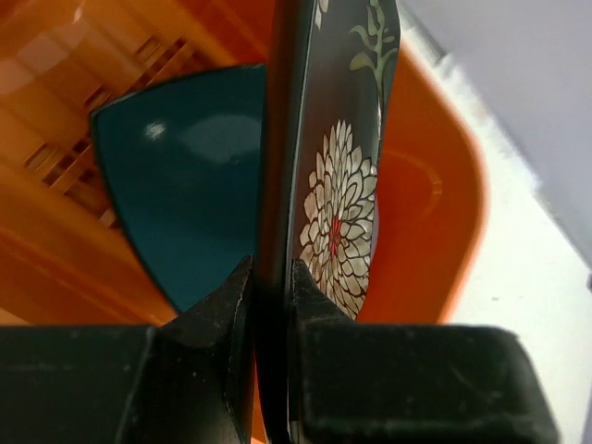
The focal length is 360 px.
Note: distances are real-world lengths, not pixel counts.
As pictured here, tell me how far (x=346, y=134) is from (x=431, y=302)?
16.0 centimetres

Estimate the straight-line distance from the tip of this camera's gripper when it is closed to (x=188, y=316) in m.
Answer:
0.066

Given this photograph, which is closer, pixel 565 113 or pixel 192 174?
pixel 192 174

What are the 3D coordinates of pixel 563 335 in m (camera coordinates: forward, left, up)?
(0.683, -0.522, -0.209)

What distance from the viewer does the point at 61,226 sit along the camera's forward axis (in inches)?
10.91

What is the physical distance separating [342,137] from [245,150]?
0.291 ft

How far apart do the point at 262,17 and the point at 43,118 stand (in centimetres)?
18.9

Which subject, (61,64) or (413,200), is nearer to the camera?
(61,64)

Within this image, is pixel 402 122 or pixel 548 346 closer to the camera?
pixel 402 122

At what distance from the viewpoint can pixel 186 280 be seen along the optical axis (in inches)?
9.54

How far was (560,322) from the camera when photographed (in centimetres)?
67.7

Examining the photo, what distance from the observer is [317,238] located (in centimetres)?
16.5

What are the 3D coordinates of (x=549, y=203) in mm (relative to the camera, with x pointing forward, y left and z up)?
(713, -518, 45)

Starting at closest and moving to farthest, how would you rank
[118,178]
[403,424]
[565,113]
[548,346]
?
[403,424]
[118,178]
[565,113]
[548,346]

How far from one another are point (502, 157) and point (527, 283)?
224mm

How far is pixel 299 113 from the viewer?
0.103 metres

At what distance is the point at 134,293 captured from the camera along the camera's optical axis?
303mm

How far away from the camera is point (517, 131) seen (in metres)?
0.621

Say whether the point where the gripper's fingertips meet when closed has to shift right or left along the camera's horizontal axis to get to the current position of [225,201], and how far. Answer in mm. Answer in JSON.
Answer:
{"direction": "left", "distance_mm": 37}

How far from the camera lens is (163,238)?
0.237 m

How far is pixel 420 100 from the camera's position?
0.944 ft

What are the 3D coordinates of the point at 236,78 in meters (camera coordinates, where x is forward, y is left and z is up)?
(0.257, 0.037, 0.104)

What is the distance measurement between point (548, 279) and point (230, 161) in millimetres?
681

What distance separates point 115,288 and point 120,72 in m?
0.178

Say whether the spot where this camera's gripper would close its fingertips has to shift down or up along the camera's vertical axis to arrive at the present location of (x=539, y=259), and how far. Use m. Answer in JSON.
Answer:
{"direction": "down", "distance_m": 0.045}

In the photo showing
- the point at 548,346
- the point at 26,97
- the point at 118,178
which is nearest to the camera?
the point at 118,178

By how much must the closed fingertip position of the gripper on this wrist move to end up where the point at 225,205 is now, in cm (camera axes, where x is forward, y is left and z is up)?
(9.5, 3.7, 3.0)
